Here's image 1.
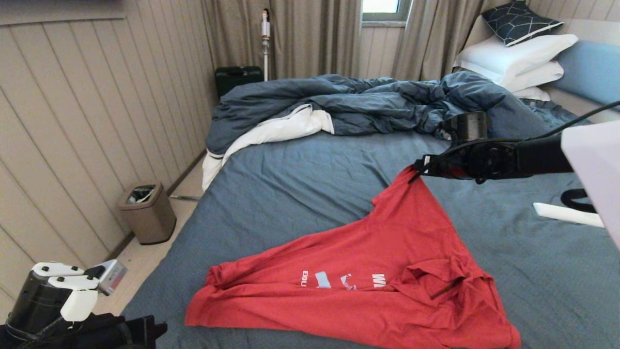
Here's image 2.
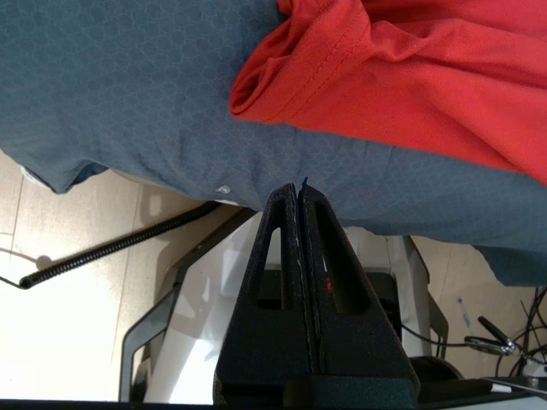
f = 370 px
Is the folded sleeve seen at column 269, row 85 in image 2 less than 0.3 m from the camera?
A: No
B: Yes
B: Yes
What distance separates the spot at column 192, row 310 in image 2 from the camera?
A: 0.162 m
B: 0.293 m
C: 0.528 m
C: 0.528 m
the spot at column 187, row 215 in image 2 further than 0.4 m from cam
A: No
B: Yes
B: Yes
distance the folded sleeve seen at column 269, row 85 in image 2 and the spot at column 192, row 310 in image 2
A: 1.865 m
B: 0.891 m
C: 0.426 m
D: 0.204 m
C: 0.426 m
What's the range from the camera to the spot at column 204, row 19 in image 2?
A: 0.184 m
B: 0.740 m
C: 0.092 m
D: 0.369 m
A: 0.184 m
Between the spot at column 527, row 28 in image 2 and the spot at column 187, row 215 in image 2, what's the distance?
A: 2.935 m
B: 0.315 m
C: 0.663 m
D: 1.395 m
C: 0.663 m
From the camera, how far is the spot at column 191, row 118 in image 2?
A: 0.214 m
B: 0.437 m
A: 0.214 m
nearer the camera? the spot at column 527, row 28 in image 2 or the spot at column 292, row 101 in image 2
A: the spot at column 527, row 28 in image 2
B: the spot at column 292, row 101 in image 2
B: the spot at column 292, row 101 in image 2
